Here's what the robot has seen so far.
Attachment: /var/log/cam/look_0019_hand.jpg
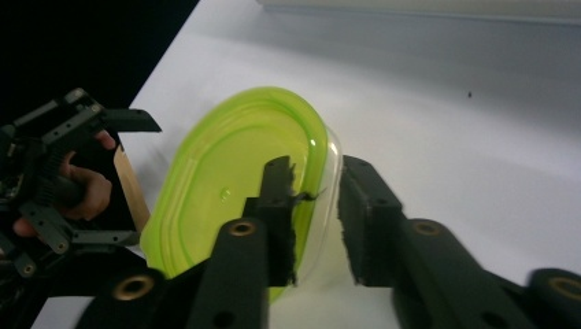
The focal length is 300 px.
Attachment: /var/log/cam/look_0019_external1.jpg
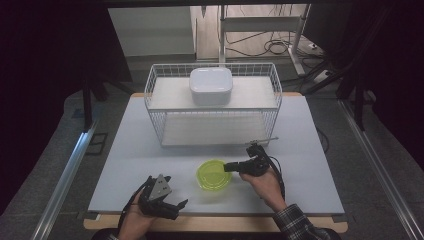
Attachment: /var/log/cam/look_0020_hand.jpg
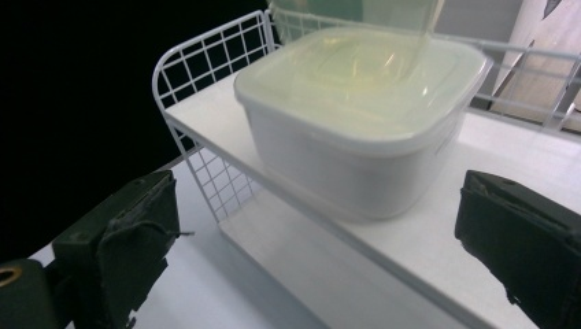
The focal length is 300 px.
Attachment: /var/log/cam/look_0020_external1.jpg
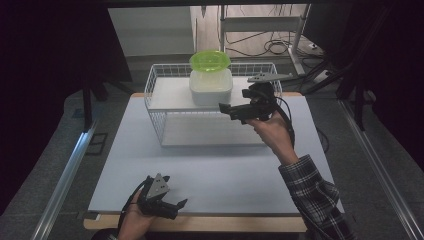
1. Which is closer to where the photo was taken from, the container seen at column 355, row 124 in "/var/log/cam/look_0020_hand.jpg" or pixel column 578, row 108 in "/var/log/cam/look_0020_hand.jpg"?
The container seen at column 355, row 124 in "/var/log/cam/look_0020_hand.jpg".
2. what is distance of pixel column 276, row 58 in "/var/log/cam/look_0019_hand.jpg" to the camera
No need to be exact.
About 26 centimeters.
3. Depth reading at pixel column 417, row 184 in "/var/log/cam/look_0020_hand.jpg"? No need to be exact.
About 15 centimeters.
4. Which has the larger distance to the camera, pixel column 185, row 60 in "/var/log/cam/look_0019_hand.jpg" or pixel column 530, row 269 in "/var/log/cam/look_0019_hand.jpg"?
Pixel column 185, row 60 in "/var/log/cam/look_0019_hand.jpg".
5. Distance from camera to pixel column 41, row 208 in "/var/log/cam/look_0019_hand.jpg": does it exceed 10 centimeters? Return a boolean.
True
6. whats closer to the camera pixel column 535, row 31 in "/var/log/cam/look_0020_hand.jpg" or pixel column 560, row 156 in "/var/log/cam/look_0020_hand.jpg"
Pixel column 560, row 156 in "/var/log/cam/look_0020_hand.jpg".
